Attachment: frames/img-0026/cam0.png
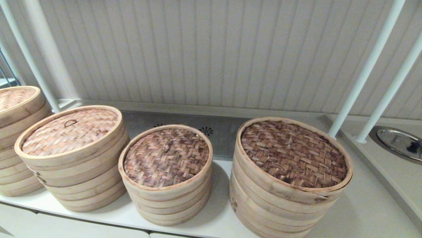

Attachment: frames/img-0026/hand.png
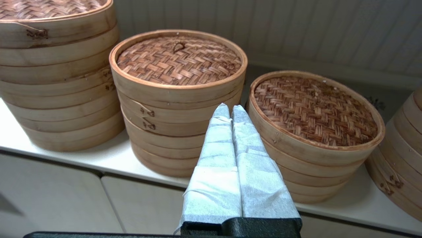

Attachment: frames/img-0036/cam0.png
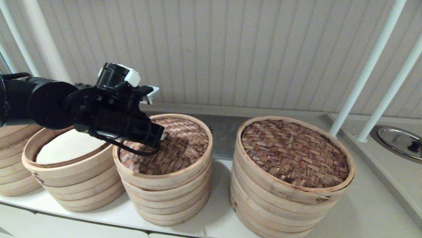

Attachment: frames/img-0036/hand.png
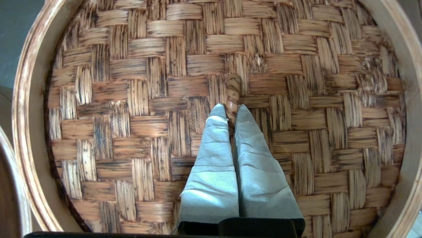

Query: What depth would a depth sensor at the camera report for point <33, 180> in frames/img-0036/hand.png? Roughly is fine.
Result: roughly 0.13 m
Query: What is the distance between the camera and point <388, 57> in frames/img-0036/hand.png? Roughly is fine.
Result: roughly 0.15 m
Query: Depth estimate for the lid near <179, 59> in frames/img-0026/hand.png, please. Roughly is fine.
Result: roughly 0.42 m
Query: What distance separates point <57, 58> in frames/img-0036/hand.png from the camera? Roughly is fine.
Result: roughly 0.15 m
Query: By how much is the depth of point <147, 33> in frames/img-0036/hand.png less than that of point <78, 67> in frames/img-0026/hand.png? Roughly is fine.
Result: 0.27 m
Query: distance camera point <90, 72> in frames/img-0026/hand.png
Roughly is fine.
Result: roughly 0.43 m
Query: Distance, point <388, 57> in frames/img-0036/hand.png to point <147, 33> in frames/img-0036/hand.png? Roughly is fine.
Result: roughly 0.17 m
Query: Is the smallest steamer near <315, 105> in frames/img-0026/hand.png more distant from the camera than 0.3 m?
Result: yes
